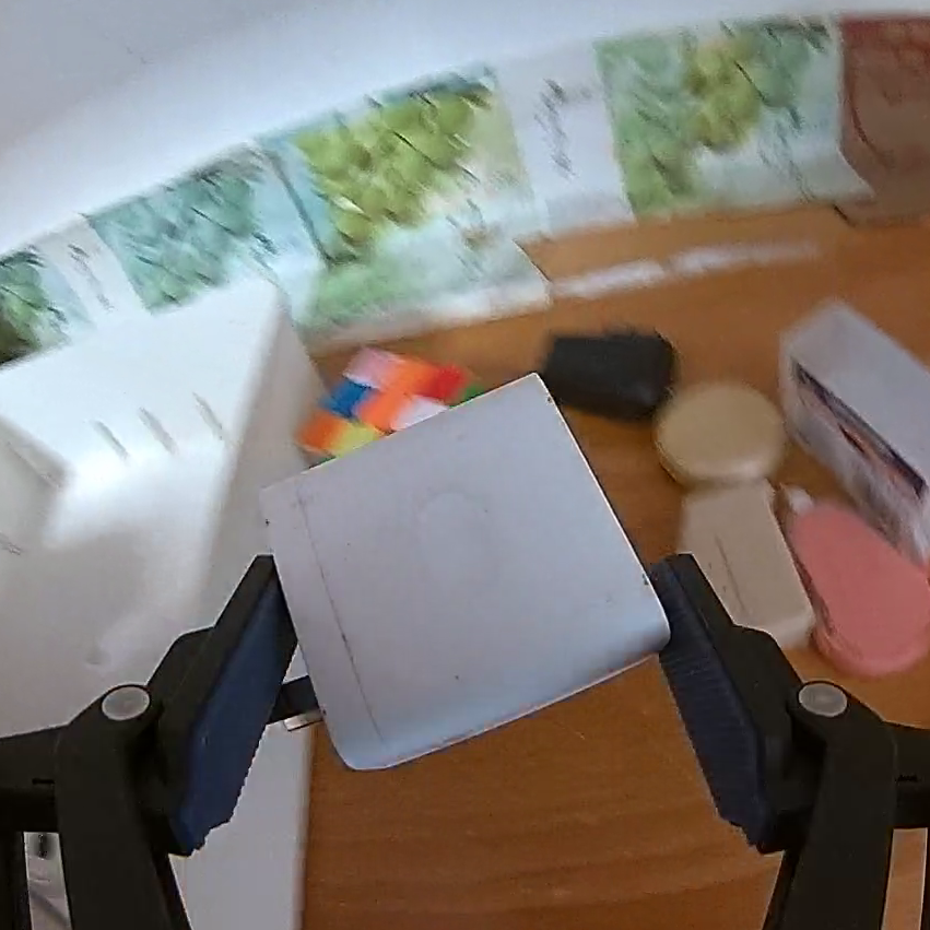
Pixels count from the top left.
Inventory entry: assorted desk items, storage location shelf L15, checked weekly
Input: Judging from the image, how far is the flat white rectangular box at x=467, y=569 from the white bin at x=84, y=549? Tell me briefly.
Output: Somewhere around 33.0 centimetres.
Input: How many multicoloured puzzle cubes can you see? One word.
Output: One
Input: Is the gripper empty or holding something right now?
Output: It's holding a pale, squarish object between its fingers.
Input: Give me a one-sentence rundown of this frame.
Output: A two-fingered gripper holds a pale boxy object over a wooden surface, with a white bin on the left and assorted small items behind and to the right.
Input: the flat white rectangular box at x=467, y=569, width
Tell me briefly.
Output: About 5.5 centimetres.
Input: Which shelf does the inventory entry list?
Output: Shelf L15
